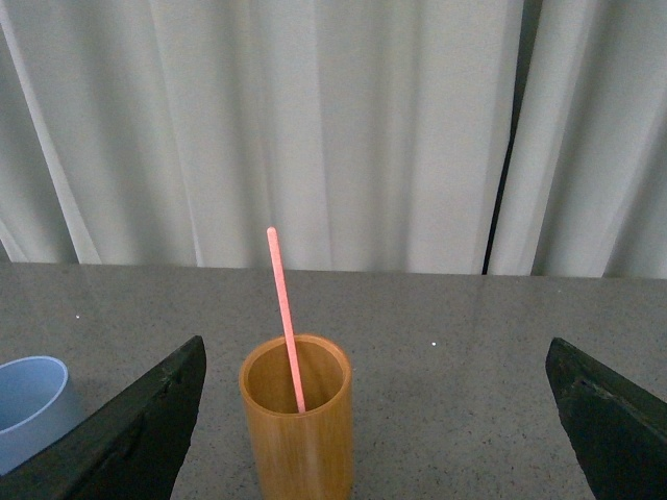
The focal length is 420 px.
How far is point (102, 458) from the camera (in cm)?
6.3
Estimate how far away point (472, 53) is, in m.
0.482
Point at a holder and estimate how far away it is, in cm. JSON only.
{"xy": [297, 427], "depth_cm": 26.6}
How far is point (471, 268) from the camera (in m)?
0.642
